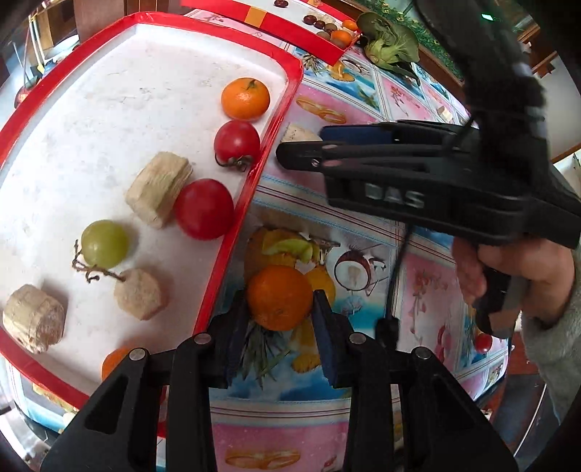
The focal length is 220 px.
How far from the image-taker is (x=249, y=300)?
0.354ft

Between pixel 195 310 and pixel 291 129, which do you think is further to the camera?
pixel 291 129

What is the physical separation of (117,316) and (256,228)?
0.328 ft

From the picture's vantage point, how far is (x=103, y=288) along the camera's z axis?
93mm

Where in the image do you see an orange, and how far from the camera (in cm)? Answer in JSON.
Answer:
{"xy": [278, 297], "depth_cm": 10.4}

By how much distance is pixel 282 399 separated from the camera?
0.117 metres

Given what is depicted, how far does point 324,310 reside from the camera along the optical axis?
97 millimetres

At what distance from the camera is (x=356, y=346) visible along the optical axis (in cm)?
7.1

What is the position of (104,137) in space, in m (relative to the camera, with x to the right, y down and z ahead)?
(-0.119, -0.069, 0.106)

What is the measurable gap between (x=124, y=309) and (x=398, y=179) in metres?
0.125

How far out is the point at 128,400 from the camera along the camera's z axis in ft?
0.137

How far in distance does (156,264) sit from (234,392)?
8.8 centimetres

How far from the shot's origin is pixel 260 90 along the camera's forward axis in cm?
12.9

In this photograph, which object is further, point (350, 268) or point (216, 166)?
point (350, 268)

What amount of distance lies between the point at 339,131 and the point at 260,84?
0.220ft

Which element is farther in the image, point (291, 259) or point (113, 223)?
point (291, 259)

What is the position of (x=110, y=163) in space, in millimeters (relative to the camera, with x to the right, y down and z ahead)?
(-107, -47, 106)

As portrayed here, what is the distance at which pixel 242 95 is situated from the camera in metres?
0.126
